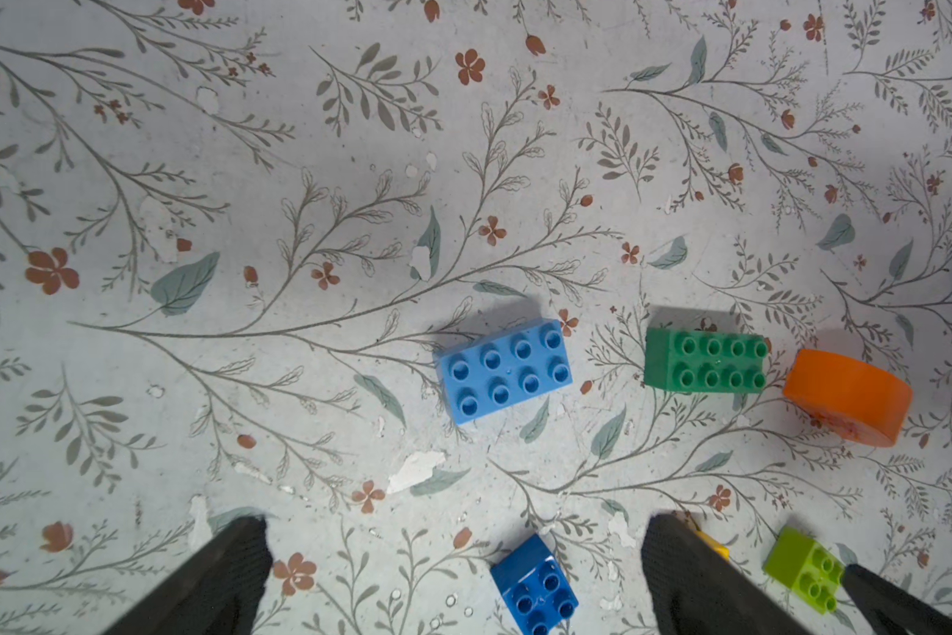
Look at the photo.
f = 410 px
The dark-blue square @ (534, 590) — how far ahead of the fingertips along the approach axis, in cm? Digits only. 6.1
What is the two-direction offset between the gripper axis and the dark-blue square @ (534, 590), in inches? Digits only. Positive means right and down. 1.4, 4.9
